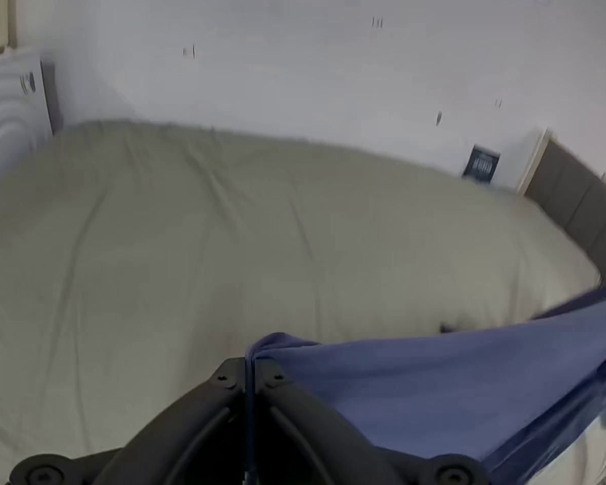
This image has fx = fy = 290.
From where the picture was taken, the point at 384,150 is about 111 cm away.
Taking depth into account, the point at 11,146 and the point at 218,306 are 97 cm apart.
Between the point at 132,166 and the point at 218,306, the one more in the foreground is the point at 218,306.
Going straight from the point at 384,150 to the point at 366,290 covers 79 cm.
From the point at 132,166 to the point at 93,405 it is 60 cm.
